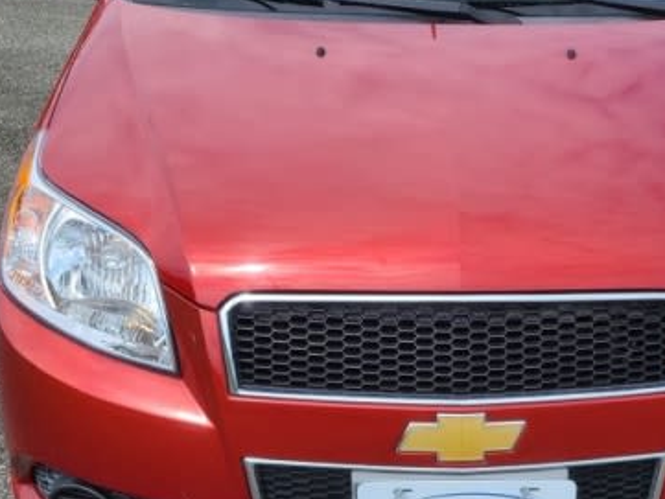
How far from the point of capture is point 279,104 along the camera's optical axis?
2233 millimetres

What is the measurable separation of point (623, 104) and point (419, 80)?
1.27 feet

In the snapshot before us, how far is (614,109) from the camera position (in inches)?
85.4

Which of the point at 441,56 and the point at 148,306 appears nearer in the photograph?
the point at 148,306

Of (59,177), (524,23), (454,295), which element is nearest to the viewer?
(454,295)

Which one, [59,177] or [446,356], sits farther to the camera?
[59,177]

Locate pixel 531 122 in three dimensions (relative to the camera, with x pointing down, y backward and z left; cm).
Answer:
(-23, -213, -35)

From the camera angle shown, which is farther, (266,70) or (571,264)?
(266,70)

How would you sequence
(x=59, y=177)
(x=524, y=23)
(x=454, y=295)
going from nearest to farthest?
1. (x=454, y=295)
2. (x=59, y=177)
3. (x=524, y=23)

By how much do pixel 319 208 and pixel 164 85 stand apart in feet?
1.83

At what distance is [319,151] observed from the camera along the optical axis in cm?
207

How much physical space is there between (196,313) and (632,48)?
3.61ft

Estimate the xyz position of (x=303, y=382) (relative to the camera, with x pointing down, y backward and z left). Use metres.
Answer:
(0.20, -1.80, 0.04)

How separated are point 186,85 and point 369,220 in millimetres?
609

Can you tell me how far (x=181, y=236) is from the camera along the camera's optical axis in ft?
6.26

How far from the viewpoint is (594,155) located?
2.04m

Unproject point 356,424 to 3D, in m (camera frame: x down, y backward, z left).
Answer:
(0.26, -1.78, -0.04)

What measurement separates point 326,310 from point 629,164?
0.60m

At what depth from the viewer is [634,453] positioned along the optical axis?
5.85 ft

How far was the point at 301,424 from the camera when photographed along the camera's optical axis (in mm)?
1795

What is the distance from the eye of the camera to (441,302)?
1766 millimetres

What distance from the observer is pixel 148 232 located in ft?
6.39

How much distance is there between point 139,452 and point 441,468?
467mm
